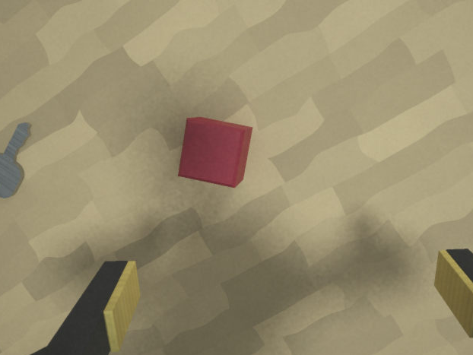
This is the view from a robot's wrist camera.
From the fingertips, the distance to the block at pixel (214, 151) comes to 8 cm.
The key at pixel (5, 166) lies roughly 18 cm from the fingertips.
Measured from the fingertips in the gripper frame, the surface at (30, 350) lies 15 cm left, 11 cm down and 9 cm forward.
